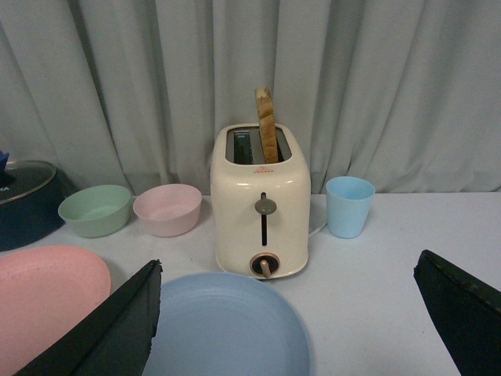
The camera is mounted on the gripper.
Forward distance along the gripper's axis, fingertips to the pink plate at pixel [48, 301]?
20.3cm.
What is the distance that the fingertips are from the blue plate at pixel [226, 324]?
30.5cm.
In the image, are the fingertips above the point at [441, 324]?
Yes.
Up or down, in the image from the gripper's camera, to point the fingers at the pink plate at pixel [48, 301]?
Down.
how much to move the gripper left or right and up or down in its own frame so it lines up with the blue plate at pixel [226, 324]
3.8cm left, 25.3cm down.
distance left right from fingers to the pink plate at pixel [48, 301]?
27.6cm left.
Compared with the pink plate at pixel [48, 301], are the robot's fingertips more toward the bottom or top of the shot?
Top.
